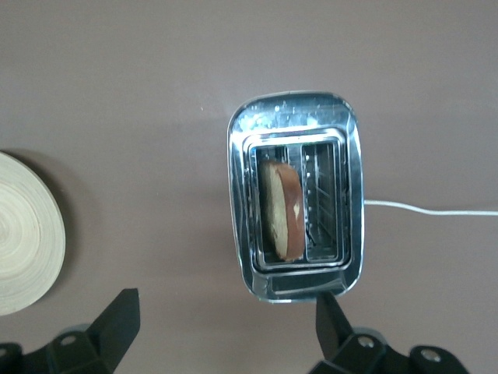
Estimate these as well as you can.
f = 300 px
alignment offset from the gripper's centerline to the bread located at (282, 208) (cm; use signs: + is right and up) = 4.5, 2.2
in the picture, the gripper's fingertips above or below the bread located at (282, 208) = below
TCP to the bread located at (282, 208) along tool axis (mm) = 149
